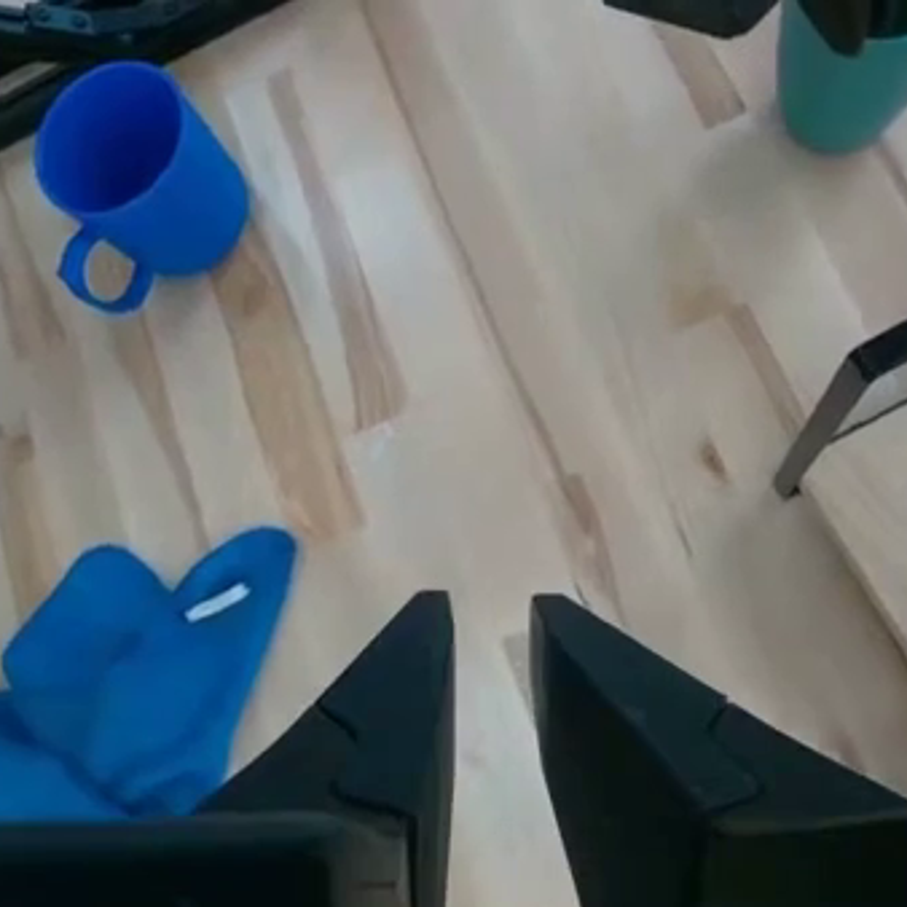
1. Measuring each object's horizontal distance from the right edge of the image, which is farther, the blue mug at (x=178, y=197) or the dark green cup at (x=846, y=95)?
The blue mug
2. After the wrist spins the camera half a turn around its viewing axis, where would the dark green cup at (x=846, y=95) be relative to the blue mug at (x=178, y=197): left or right?
Left
